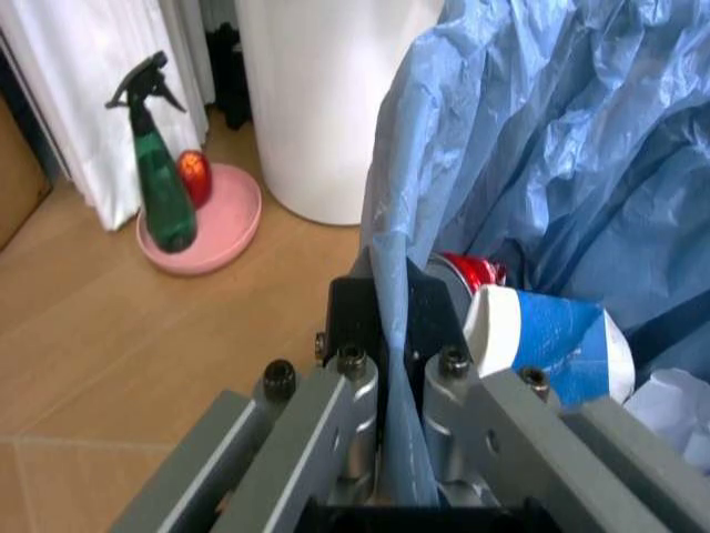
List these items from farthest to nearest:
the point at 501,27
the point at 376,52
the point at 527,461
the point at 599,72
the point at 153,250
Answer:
the point at 153,250 → the point at 376,52 → the point at 599,72 → the point at 501,27 → the point at 527,461

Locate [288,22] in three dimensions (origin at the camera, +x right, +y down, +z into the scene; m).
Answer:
(-0.084, -0.239, 0.469)

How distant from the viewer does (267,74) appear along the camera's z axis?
0.528 m

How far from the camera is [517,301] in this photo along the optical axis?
0.599ft

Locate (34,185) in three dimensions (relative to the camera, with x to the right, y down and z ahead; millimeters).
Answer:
(-580, -112, 651)

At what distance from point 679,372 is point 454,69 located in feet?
0.617

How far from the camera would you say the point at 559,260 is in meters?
0.229

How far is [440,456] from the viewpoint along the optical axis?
3.68 inches

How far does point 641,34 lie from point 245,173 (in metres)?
0.605

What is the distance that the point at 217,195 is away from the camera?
661mm

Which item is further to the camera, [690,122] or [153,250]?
[153,250]

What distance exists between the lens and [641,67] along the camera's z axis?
0.569 feet

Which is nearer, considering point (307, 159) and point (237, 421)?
point (237, 421)

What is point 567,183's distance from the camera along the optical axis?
7.96 inches

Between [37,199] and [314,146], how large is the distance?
20.91 inches

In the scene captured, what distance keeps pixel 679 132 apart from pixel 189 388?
52.4cm

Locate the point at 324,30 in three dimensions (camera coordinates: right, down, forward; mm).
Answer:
(-37, -227, 459)

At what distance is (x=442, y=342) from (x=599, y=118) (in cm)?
15.6

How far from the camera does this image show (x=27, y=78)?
51.6 cm

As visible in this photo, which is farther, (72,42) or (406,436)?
(72,42)

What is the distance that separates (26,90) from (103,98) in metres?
0.119

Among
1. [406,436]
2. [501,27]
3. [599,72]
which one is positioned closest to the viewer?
[406,436]

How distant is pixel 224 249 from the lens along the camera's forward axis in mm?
597
